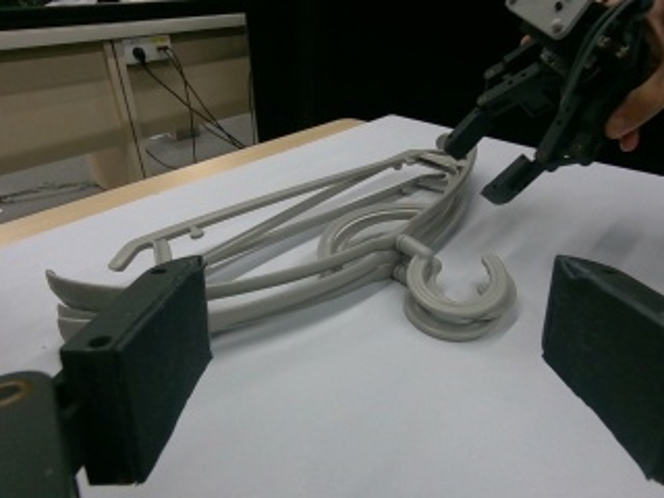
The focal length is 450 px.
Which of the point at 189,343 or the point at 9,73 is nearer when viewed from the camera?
the point at 189,343

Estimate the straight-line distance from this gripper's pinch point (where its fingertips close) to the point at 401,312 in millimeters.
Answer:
201

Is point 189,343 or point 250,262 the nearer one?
point 189,343

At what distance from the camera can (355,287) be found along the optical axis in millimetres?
327

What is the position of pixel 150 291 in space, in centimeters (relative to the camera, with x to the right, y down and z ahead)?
(-3.3, 0.8, 8.2)

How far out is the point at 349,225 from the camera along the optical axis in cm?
37.6

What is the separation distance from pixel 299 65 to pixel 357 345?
51.10 inches

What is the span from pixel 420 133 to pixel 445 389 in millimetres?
443

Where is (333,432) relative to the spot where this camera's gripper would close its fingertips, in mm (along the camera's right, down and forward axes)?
(-11, 86, 115)

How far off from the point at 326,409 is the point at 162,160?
83.07 inches

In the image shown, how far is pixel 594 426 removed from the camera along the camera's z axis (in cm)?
22.8

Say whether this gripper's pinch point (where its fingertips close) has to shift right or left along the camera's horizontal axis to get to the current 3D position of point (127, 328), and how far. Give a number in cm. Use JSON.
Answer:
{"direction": "left", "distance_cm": 4.3}

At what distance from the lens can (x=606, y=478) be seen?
8.05 inches

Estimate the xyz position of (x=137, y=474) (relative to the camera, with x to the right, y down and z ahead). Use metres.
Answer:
(-0.031, 0.035, 0.071)

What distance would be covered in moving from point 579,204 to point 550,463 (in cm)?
30.0

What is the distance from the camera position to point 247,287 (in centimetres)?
28.4

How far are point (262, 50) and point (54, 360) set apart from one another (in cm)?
131.8

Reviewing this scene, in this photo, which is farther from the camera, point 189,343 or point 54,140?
point 54,140

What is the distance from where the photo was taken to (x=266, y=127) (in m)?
1.55

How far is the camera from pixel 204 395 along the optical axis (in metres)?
0.25

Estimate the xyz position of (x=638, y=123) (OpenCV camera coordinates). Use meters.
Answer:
(0.199, -0.082, 0.287)

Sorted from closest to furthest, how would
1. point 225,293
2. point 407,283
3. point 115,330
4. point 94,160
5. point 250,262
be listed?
1. point 115,330
2. point 225,293
3. point 407,283
4. point 250,262
5. point 94,160

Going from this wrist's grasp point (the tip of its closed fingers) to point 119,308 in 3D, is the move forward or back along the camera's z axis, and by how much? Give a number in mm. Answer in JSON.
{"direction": "back", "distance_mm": 37}

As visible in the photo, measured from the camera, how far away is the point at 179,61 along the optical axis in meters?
1.58

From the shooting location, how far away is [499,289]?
0.968 feet

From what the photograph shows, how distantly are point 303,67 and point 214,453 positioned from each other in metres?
1.35

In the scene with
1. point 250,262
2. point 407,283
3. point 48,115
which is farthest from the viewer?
point 48,115
